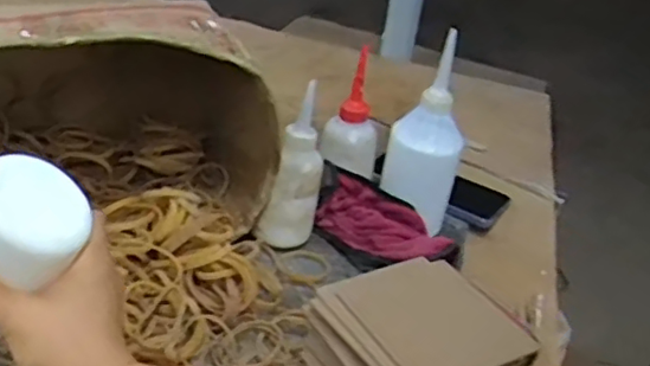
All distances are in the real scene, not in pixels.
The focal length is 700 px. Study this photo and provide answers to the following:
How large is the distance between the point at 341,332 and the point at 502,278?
302mm

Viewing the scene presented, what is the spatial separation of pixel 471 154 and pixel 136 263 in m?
0.503

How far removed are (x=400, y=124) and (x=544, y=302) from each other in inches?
8.67

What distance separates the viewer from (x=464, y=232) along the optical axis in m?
0.770

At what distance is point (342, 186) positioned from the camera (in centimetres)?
72.5

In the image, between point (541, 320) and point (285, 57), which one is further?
point (285, 57)

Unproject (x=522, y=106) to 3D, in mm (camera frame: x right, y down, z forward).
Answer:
(309, -121, 1108)

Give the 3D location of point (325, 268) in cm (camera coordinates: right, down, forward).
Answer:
(0.0, 8.1, 66.9)

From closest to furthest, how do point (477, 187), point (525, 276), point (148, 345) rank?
point (148, 345), point (525, 276), point (477, 187)

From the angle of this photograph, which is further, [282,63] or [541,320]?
[282,63]

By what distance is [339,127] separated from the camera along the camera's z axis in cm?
71.8

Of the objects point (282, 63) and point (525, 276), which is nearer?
point (525, 276)

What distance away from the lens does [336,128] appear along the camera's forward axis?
0.719 meters

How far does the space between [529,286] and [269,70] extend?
0.579m

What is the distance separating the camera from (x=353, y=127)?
71.8 centimetres

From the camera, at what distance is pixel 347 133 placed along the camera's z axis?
72.4cm

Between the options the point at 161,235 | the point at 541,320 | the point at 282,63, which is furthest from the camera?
the point at 282,63

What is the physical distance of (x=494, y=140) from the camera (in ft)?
3.367

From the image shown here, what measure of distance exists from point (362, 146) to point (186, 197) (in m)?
0.208

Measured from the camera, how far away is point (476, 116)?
3.600ft

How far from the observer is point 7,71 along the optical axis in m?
0.706

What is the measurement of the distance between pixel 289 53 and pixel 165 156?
1.574 feet

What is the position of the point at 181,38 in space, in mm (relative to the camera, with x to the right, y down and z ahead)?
(-114, -115, 553)
